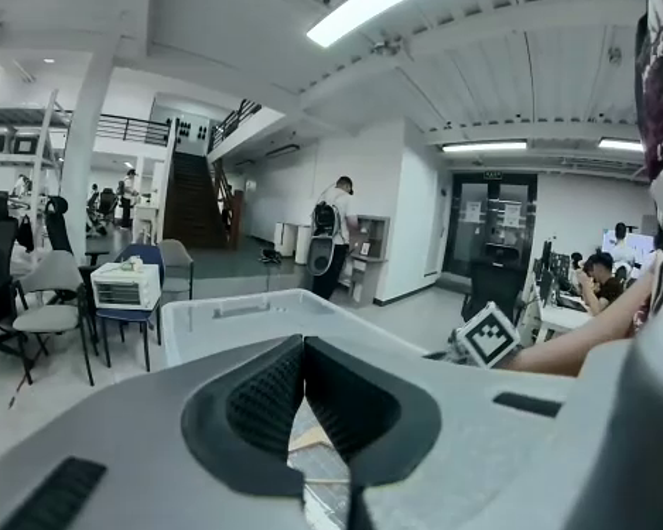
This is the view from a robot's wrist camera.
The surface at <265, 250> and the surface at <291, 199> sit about 141 cm from each other.
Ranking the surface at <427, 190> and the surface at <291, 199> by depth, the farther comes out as the surface at <291, 199>.
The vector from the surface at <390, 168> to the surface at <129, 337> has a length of 367 cm.
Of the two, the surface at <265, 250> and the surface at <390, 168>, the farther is the surface at <265, 250>.
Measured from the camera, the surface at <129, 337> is 135 cm away.
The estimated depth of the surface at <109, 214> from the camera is 385 cm.
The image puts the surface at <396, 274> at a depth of 333 cm.
